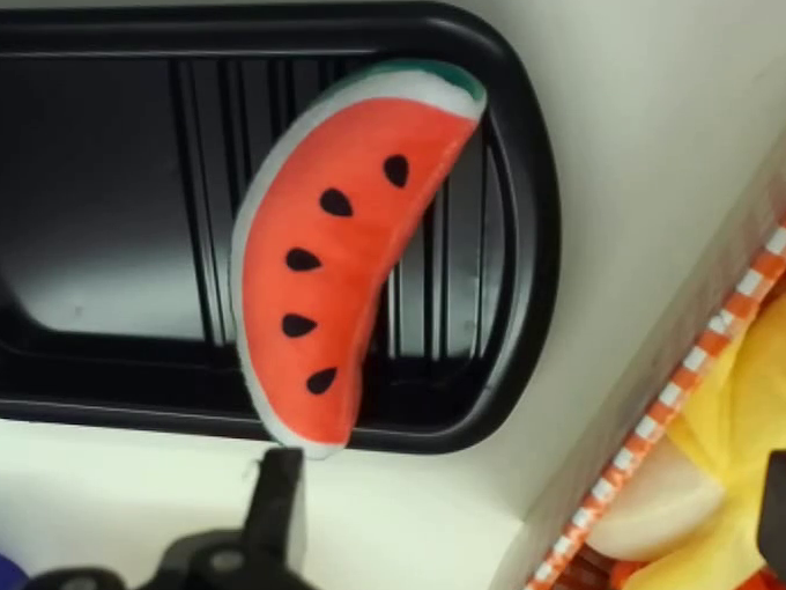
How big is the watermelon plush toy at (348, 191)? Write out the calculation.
True span ≈ 12.0 cm
Edge pixels: (258, 412), (402, 61)
Span in the image = sqrt((402 - 258)^2 + (412 - 61)^2) = 379 px
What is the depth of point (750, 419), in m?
0.245
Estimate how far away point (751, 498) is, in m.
0.248
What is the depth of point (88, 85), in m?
0.296
